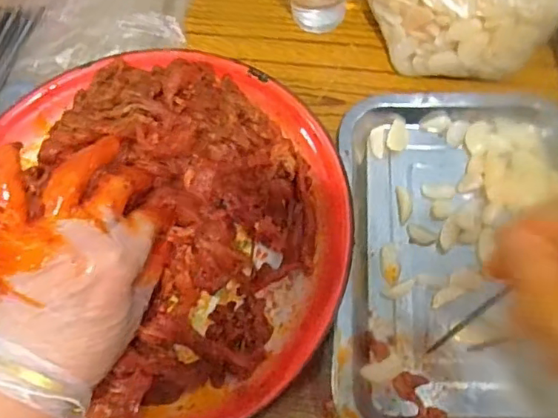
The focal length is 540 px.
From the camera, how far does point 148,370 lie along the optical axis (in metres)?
0.375

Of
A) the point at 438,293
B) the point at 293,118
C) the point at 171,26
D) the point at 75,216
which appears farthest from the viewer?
the point at 171,26

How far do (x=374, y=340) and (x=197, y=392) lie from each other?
0.124 meters

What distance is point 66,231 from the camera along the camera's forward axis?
0.306 meters

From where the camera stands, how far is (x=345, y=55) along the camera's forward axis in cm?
46.5

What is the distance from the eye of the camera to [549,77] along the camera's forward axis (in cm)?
44.2

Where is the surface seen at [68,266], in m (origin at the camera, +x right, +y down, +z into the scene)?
(-0.109, 0.029, 0.304)

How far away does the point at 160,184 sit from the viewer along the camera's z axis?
38.8 cm

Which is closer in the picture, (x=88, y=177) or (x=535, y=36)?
(x=88, y=177)

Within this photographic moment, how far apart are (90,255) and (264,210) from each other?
140mm

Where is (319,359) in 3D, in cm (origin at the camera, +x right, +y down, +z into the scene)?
(3.0, 10.5, 39.2)

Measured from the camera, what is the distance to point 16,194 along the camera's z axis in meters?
0.312

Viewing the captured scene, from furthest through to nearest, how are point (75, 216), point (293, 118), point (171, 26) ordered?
point (171, 26), point (293, 118), point (75, 216)

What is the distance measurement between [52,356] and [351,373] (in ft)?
0.589

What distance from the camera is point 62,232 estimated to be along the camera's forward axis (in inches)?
12.05

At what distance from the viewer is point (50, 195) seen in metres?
0.312

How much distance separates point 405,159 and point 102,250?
23.5 cm

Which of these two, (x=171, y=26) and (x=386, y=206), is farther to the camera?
(x=171, y=26)

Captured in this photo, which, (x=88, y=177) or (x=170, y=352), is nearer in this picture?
(x=88, y=177)

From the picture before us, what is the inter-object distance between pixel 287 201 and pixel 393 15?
174mm

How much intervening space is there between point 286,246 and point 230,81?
142mm

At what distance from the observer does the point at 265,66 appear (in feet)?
1.544

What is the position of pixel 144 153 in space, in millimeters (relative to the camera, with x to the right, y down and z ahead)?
(-88, -38, 373)
